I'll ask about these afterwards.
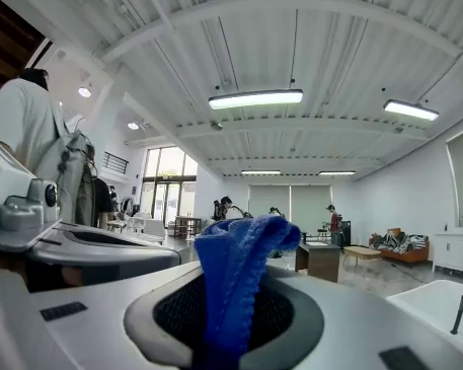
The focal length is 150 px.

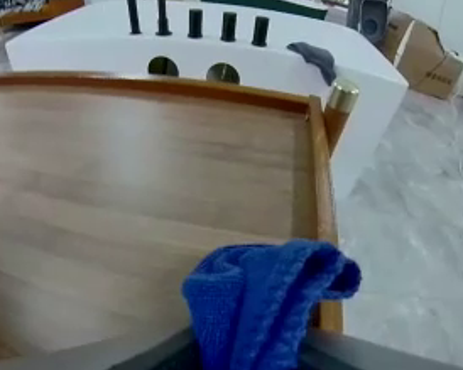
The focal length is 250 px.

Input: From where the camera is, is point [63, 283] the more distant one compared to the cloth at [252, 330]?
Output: Yes
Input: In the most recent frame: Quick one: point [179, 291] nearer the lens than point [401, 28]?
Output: Yes
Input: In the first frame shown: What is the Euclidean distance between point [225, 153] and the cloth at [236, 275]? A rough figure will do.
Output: 4.4 m
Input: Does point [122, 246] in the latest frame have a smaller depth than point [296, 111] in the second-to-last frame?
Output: Yes
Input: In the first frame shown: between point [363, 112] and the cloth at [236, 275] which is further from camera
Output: Point [363, 112]
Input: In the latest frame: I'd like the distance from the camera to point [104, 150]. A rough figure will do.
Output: 0.2 m
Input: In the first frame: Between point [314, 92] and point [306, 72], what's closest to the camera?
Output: Point [306, 72]
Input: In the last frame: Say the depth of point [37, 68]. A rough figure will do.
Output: 0.8 m
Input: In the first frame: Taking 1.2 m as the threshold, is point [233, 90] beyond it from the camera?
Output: Yes
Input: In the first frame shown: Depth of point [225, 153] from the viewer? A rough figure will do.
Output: 4.3 m
